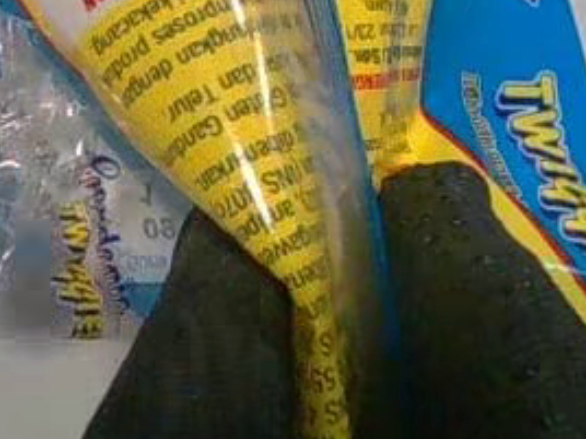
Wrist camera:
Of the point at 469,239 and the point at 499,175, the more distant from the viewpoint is the point at 499,175.
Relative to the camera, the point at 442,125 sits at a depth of 11.6cm.
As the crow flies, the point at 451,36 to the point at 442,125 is 1.3cm.
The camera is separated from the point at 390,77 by 10.1cm.
